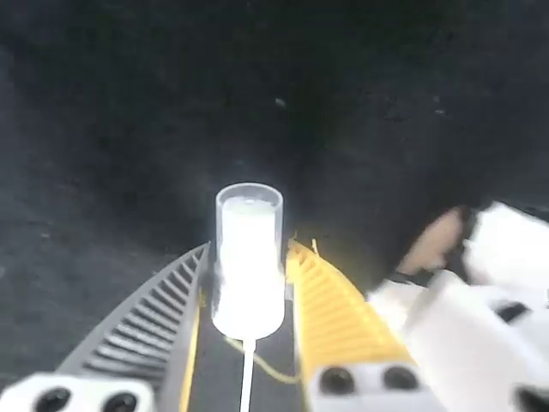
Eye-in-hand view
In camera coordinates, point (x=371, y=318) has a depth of 3.9 inches.
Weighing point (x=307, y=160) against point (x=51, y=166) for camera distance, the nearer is point (x=51, y=166).
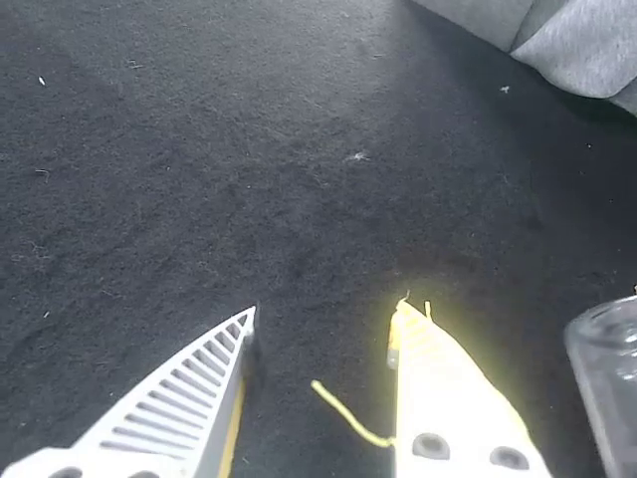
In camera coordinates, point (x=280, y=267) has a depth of 8.9 inches.
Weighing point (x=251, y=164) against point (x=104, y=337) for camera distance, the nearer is point (x=104, y=337).
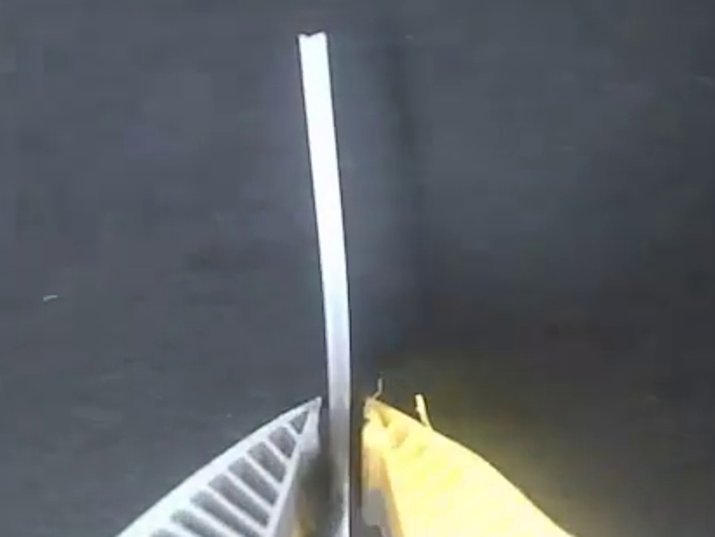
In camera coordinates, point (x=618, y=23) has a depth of 4.8 inches.
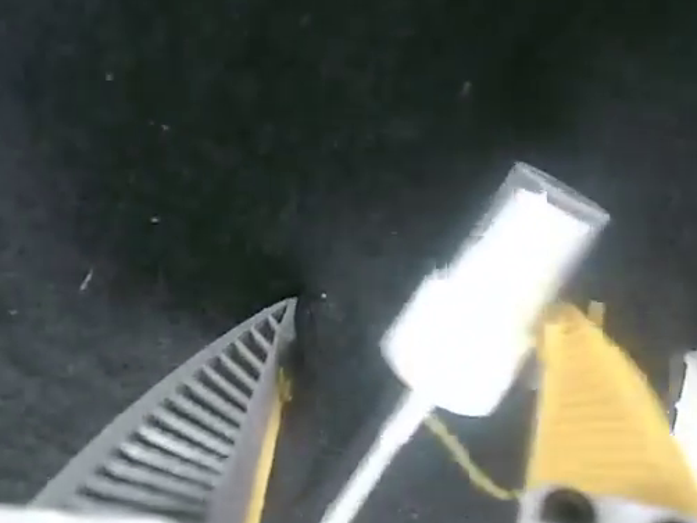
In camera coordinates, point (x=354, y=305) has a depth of 5.5 inches.
